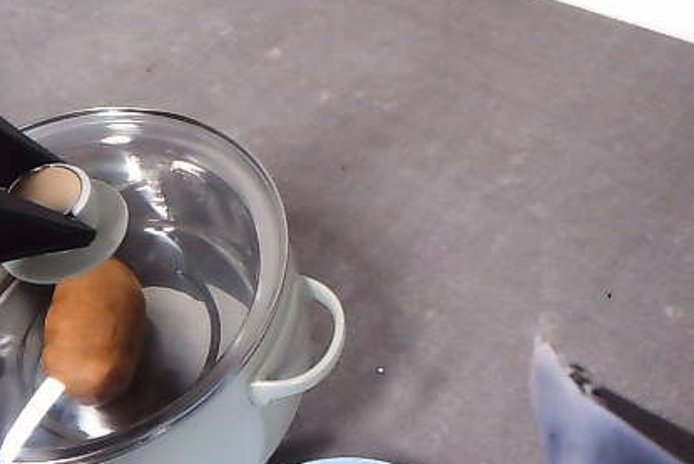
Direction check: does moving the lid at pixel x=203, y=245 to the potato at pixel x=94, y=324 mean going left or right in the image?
left
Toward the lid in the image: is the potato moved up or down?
up
